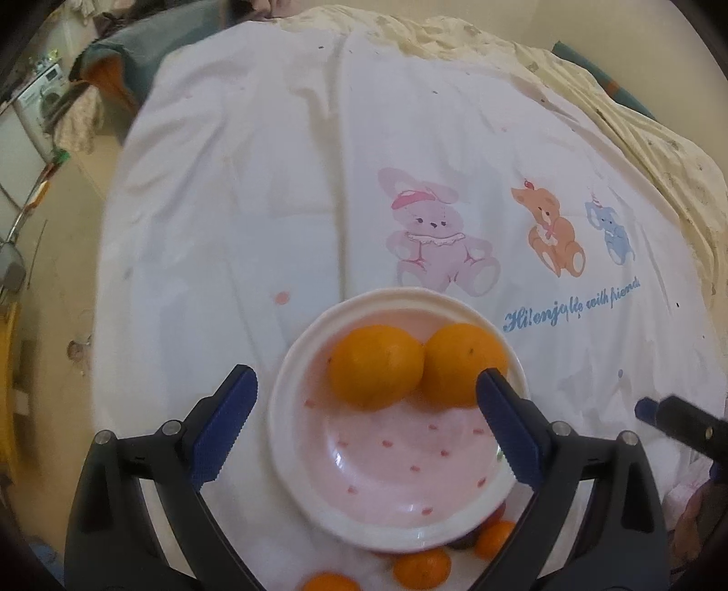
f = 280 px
1. The pink rabbit stays put while the pink bowl seen at (405, 477) is moved to it. Is that move closer to the camera or farther from the camera?
farther
2. In image coordinates, must the pink bowl seen at (405, 477) move up or down to reach the pink rabbit?
up
3. Within the camera frame, is the pink rabbit situated up or down from the orange seen at (375, 366)?
up
4. Does the orange seen at (375, 366) measure wider than 3 centimeters? Reply YES or NO.
YES
5. hey, quick one: if someone slid the pink rabbit over to the orange seen at (375, 366), would it be getting closer to the camera or farther from it?
closer
